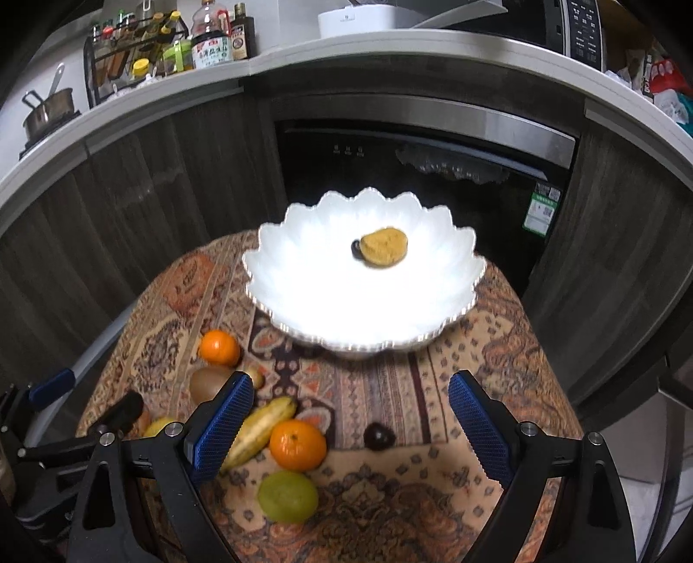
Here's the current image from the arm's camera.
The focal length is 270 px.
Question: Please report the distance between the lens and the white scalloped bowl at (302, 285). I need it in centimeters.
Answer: 34.8 cm

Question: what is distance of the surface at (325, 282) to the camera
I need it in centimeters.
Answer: 35.3 cm

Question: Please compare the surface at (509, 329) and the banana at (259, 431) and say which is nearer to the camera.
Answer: The banana at (259, 431)

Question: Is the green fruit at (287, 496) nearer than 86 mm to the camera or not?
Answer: No

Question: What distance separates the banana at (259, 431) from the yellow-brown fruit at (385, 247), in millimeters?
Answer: 260 mm

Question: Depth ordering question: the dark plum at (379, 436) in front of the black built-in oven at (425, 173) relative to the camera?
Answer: Yes

